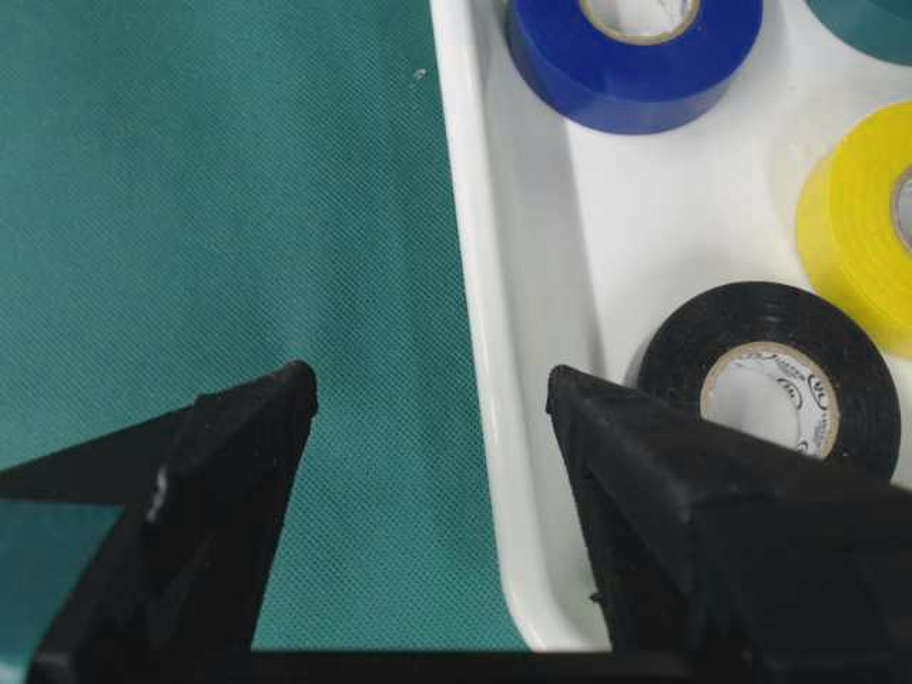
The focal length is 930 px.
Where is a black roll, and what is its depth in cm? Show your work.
Location: (763, 376)
Endpoints: (664, 323), (899, 404)
Span in the image = sqrt((899 - 664)^2 + (404 - 323)^2) = 249 px
Real span: about 6.4 cm
Distance = focal length * real span / span in the image = 930 * 6.4 / 249 = 23.9 cm
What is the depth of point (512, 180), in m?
0.27
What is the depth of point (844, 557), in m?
0.08
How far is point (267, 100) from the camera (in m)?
0.28
